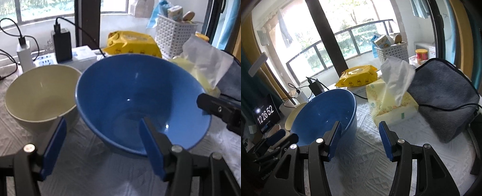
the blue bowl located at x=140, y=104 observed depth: 24cm
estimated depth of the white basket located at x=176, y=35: 34cm
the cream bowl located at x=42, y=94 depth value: 22cm
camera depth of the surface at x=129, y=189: 16cm
